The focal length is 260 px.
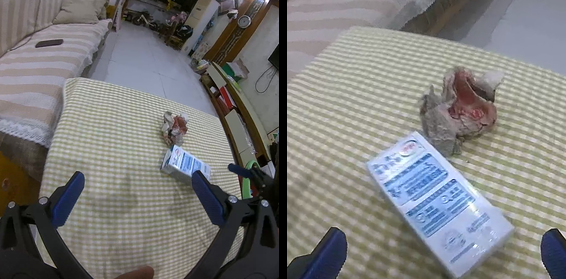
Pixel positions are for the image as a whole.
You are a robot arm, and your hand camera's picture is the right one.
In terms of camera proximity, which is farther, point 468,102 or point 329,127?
point 329,127

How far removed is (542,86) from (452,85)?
4.88 inches

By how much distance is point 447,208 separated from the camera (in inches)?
6.22

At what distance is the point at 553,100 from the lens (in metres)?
0.260

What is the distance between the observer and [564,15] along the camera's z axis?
1323 millimetres

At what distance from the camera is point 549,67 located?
0.988 metres

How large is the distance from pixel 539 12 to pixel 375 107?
1502 mm

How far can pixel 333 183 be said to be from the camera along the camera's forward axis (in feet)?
0.723

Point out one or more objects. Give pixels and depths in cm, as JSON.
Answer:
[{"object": "striped beige sofa", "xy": [297, 6], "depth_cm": 69.3}, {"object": "flat white-and-blue carton", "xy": [439, 211], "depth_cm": 15.7}]

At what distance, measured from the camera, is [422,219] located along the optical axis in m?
0.155

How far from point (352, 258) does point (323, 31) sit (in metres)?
0.505

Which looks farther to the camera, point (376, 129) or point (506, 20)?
point (506, 20)

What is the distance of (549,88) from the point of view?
271 millimetres

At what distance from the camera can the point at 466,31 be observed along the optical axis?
46.60 inches

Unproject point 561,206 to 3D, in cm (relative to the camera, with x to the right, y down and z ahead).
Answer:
(11.2, 5.5, 18.8)

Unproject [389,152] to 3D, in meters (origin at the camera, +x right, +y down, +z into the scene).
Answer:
(-0.027, 0.010, 0.190)

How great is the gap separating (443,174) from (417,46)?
221mm
